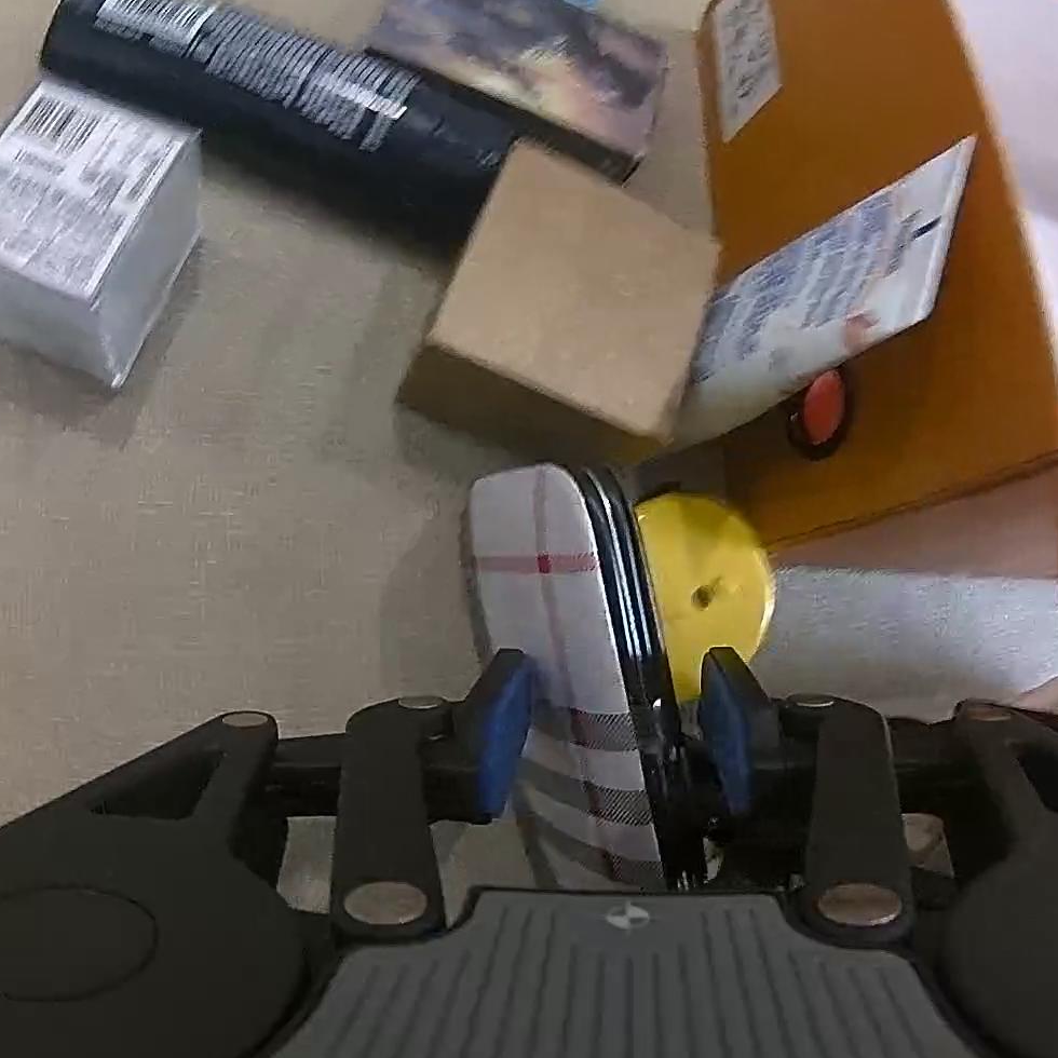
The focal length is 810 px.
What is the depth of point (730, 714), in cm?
11.3
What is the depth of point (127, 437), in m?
0.16
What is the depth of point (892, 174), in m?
0.17
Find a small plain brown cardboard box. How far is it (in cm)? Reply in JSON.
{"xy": [558, 348], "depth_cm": 17.7}
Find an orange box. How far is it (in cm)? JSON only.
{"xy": [894, 22], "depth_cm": 17.1}
